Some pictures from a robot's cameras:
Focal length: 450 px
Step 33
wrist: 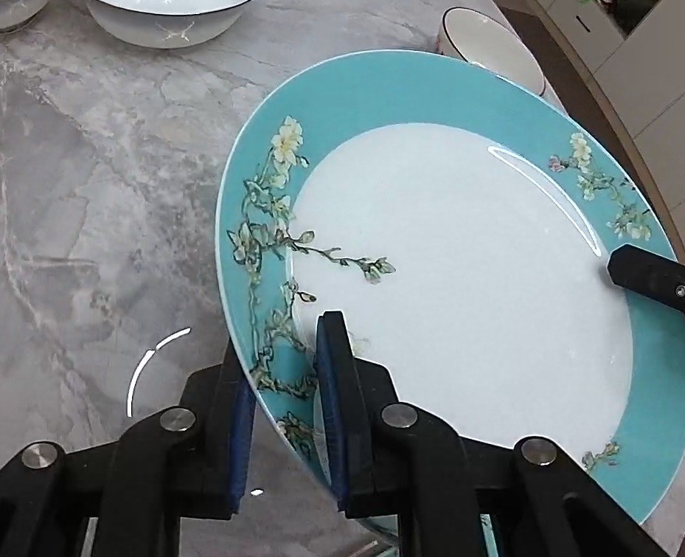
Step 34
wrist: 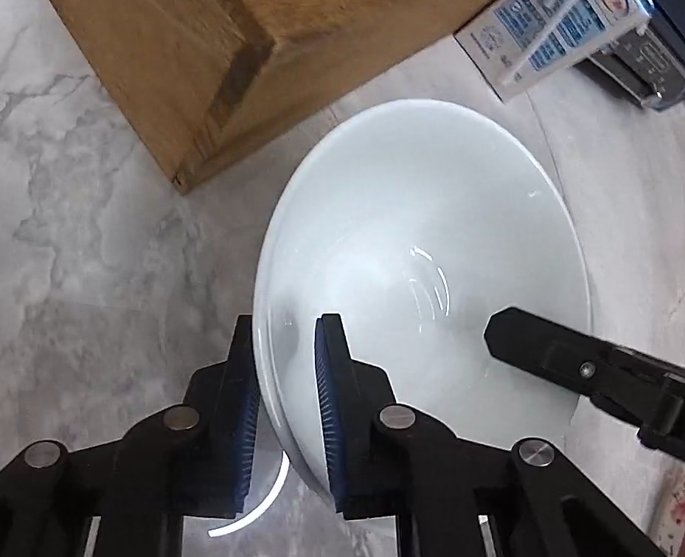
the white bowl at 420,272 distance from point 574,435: 19.0 cm.
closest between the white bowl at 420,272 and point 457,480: Point 457,480.
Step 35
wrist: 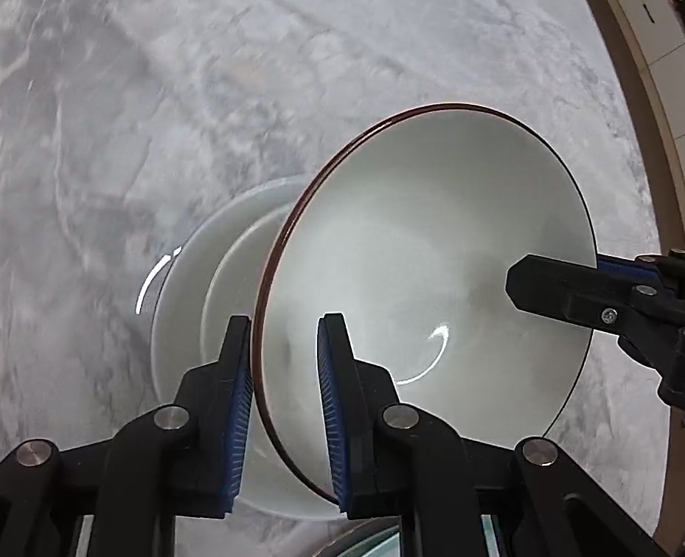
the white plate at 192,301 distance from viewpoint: 20.4 cm.
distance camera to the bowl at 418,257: 17.2 cm.
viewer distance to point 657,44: 221.6 cm.
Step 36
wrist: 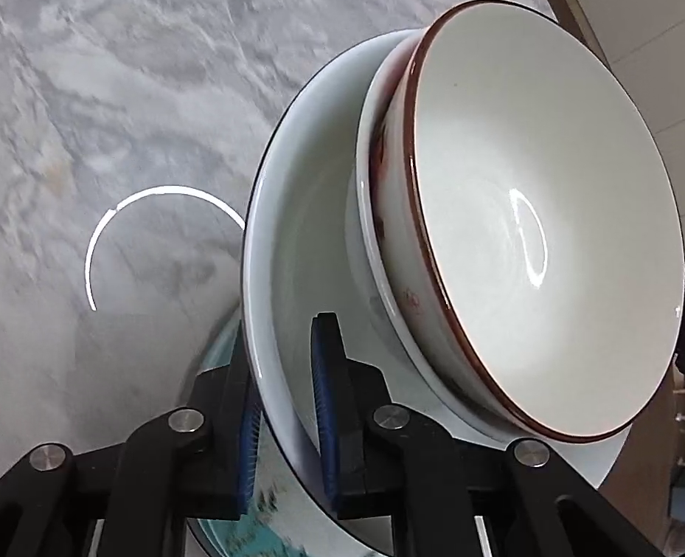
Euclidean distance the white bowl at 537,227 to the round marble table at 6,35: 31.7 cm.
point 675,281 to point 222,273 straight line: 22.4 cm.
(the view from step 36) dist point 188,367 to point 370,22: 29.9 cm.
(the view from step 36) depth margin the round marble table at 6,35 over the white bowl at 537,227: 6.1 cm.
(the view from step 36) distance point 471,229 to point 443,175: 1.9 cm.
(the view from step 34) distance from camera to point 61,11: 14.9 cm.
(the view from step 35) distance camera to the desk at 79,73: 25.9 cm.
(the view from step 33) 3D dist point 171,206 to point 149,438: 25.9 cm.
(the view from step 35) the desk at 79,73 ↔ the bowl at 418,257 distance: 26.2 cm.
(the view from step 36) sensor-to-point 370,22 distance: 34.2 cm.
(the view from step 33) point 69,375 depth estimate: 23.8 cm.
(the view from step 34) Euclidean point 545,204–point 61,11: 22.2 cm.
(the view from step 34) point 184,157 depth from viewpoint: 14.8 cm.
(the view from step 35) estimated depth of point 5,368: 21.2 cm.
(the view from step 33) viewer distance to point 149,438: 7.0 cm.
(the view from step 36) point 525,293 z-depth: 14.4 cm.
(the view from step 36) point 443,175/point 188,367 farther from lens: Point 188,367.
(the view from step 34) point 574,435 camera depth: 27.0 cm.
